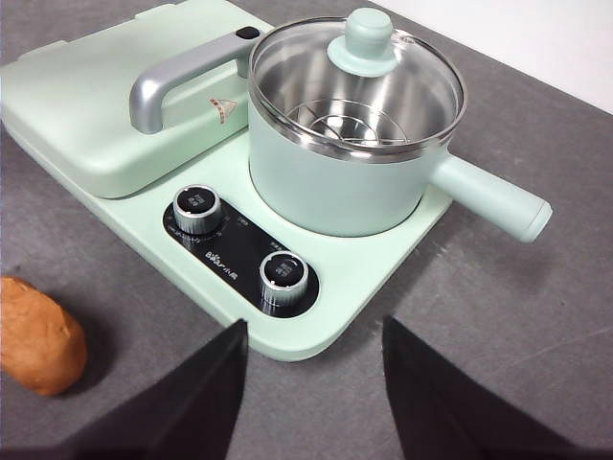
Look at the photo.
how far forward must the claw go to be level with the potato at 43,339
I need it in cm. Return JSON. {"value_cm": 12.2}
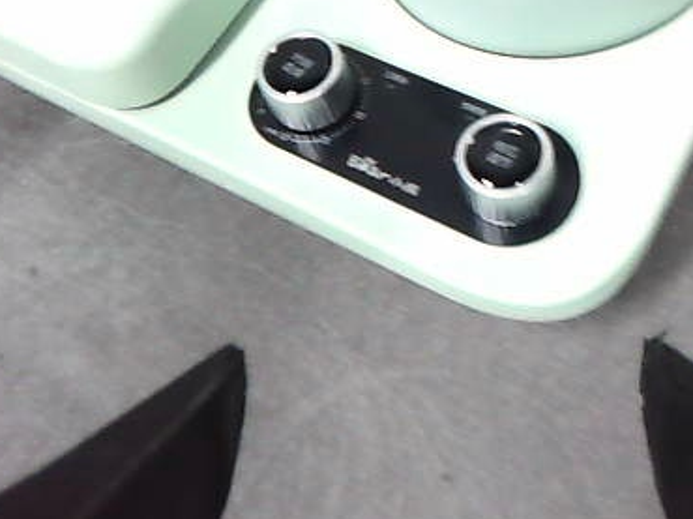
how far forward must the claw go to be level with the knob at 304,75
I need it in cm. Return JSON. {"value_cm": 19.5}
